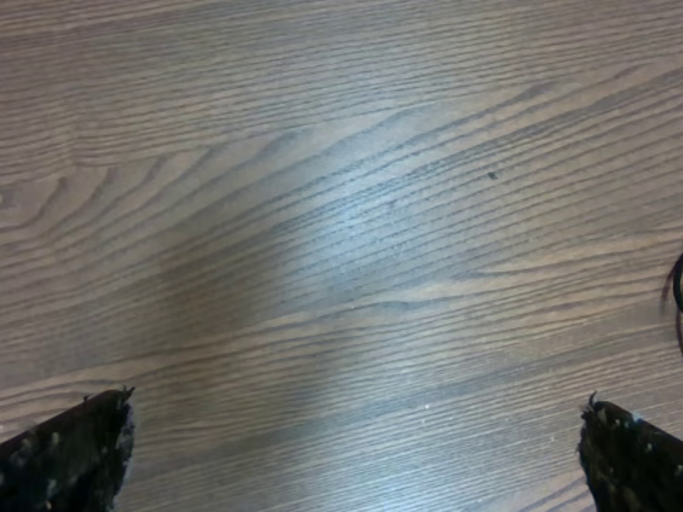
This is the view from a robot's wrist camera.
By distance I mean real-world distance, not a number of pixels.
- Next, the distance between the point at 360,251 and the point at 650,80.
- Approx. 25.0 cm
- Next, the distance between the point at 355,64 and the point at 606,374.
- Approx. 28.7 cm
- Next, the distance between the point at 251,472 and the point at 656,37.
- Approx. 42.5 cm
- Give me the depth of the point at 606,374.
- Approx. 33.0 cm
